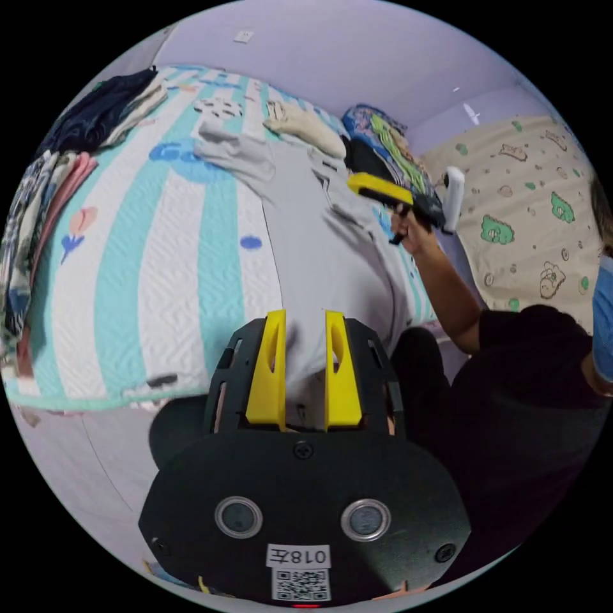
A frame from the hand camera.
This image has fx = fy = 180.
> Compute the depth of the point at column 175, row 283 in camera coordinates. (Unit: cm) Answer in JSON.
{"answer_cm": 24.3}
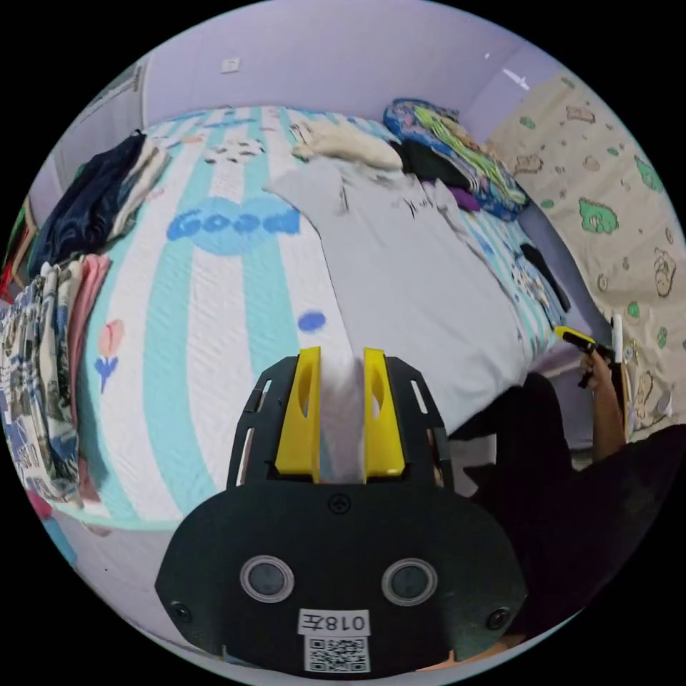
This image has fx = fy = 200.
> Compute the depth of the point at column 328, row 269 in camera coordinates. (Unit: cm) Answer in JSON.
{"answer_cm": 38.3}
